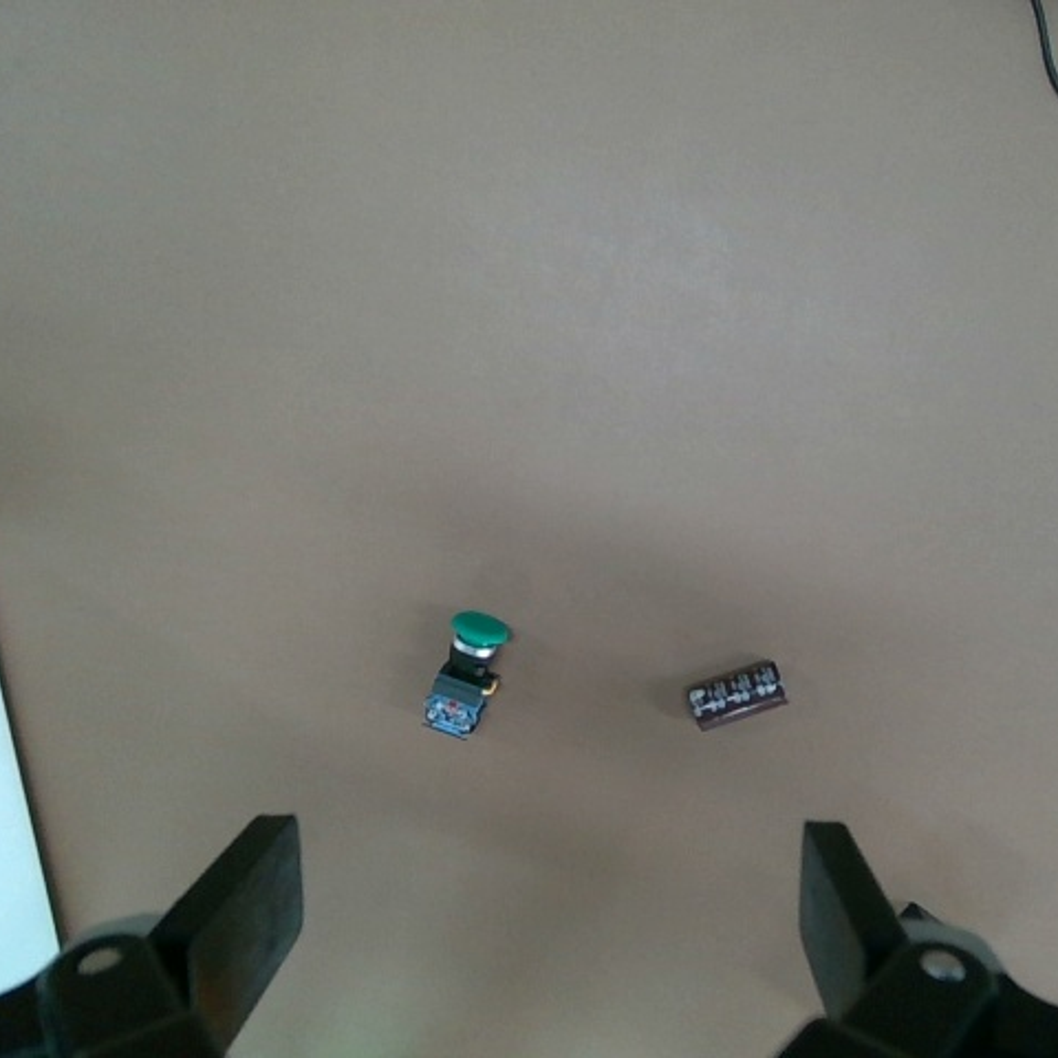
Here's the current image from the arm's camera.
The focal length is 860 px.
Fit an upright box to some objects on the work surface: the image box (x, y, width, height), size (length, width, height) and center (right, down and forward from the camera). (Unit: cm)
green push button switch: [452, 611, 59, 39], [3.8, 1.6, 3.4], [-3.1, 6.6, 57.4] cm

